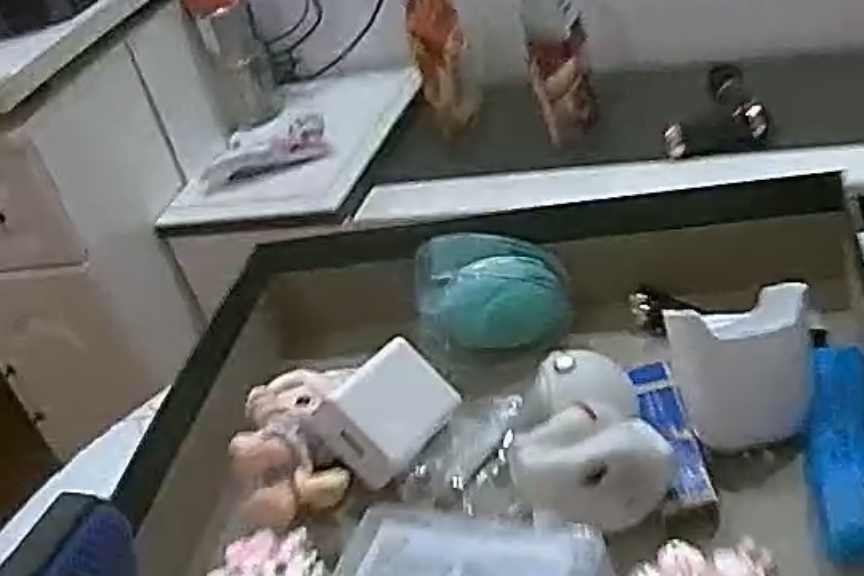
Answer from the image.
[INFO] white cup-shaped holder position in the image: x=741, y=381
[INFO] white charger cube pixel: x=388, y=416
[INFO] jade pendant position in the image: jade pendant not visible
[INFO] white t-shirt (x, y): not found
